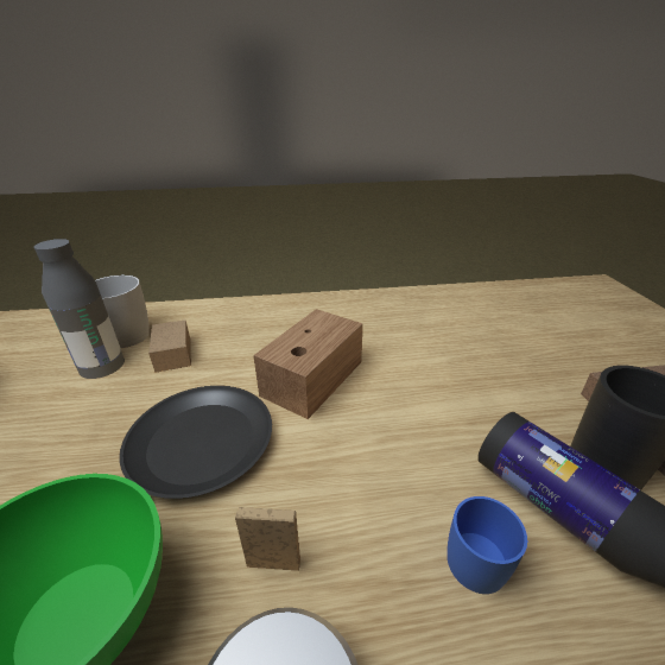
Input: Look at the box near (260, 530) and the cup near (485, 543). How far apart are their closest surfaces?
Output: 10 cm.
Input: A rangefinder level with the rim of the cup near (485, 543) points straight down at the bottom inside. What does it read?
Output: 4 cm.
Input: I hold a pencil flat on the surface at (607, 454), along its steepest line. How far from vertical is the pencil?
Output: 2 degrees.
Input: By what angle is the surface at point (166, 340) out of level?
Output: 0 degrees.
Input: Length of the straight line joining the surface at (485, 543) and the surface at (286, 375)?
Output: 21 cm.
